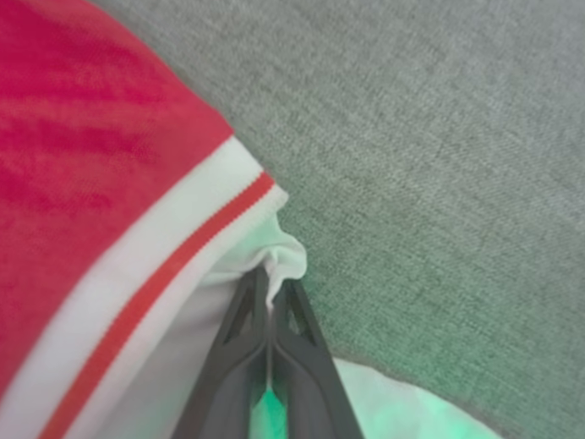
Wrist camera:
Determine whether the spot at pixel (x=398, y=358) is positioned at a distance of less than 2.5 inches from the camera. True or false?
False.
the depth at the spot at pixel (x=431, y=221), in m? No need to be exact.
0.11 metres.
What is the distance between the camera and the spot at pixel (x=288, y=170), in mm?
104 millimetres.
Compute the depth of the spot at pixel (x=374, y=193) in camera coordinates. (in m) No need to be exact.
0.11 metres.
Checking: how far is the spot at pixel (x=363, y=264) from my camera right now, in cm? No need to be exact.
10 centimetres.
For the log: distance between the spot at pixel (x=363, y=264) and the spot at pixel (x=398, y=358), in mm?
25 millimetres.
